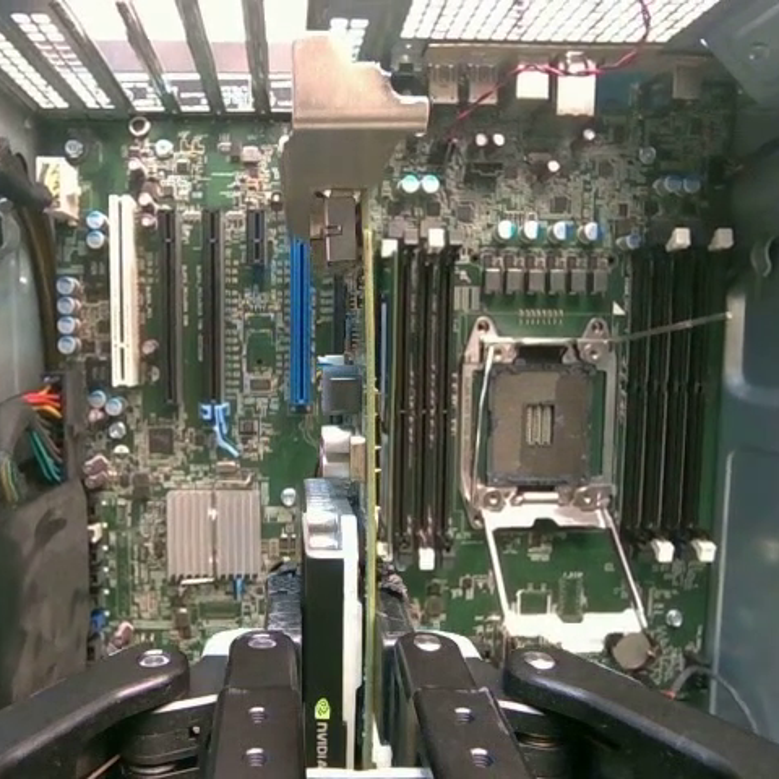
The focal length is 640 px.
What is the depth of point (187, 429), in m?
0.31
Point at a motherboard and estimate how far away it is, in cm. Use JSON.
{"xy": [539, 231], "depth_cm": 30.3}
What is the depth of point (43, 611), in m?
0.24
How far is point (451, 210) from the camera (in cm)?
30.2
